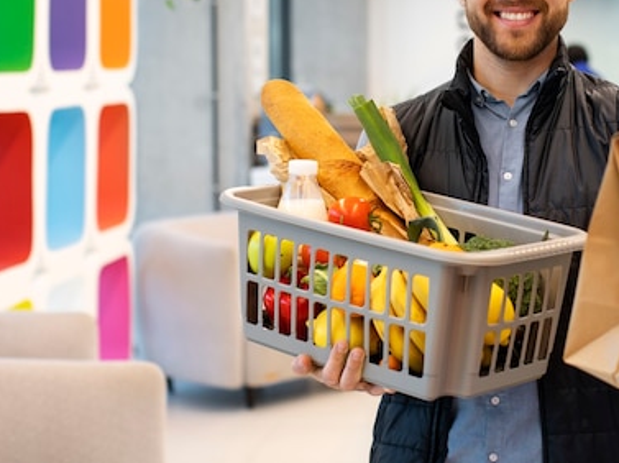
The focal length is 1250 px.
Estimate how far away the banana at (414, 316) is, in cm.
148.5
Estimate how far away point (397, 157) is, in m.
1.80
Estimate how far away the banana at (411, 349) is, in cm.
150.4
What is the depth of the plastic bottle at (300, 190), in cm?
167.4
